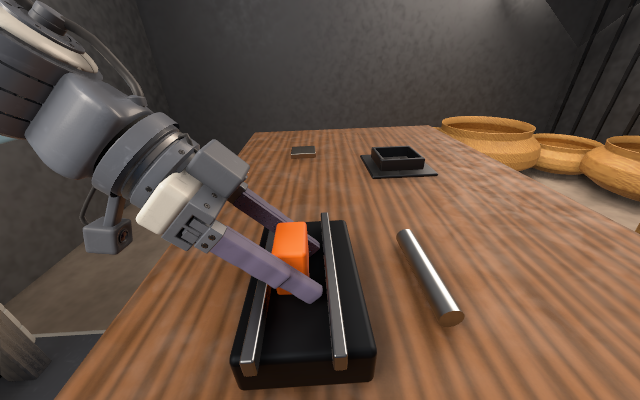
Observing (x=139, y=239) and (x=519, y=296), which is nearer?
(x=519, y=296)

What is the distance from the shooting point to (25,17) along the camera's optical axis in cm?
13.6

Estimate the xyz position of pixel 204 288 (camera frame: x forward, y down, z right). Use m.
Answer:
(0.295, 0.106, -0.138)

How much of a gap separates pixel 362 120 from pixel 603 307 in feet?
9.446

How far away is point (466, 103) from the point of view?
2.885 metres

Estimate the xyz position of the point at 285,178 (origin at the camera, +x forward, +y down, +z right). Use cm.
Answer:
(57.0, -5.0, -8.0)

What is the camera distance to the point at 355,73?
8.790 feet

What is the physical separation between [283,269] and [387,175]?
1.346 feet

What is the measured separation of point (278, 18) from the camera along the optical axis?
241.4 centimetres

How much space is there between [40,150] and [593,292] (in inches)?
19.81

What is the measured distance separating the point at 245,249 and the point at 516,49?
3.664 m

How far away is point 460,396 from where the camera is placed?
19.3 centimetres

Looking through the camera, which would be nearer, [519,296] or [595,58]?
[519,296]

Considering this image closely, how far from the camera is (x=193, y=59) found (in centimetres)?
254.8

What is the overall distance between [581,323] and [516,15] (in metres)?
3.465

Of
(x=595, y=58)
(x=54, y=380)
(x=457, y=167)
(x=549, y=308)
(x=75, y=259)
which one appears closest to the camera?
(x=549, y=308)

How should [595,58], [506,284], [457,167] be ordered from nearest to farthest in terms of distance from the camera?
[506,284]
[457,167]
[595,58]

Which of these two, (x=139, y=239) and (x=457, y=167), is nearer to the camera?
(x=457, y=167)

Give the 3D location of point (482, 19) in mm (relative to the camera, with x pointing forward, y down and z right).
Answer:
(2493, -1829, 1646)

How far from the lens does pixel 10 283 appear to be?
1.261 metres

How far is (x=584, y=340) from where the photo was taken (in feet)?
0.747

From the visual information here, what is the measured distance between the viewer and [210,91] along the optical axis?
8.860 feet

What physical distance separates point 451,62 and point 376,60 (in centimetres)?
82.4
